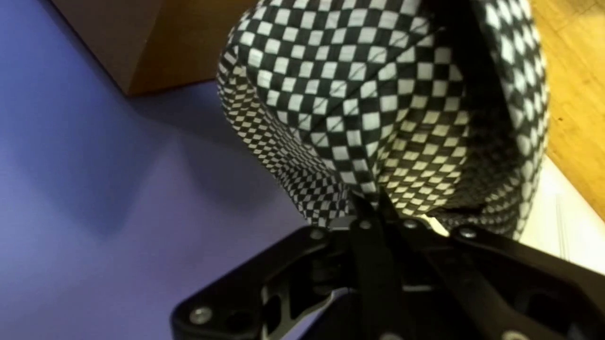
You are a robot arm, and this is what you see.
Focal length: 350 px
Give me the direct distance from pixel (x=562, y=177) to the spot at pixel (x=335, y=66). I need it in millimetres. 1816 mm
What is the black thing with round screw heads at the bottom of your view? My gripper
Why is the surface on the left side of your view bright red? It isn't red; it's blue-purple.
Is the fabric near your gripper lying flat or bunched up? It is bunched up, with folds and creases.
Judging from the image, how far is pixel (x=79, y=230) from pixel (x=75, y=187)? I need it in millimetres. 35 mm
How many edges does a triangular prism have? Nine
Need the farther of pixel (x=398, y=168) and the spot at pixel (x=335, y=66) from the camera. pixel (x=398, y=168)
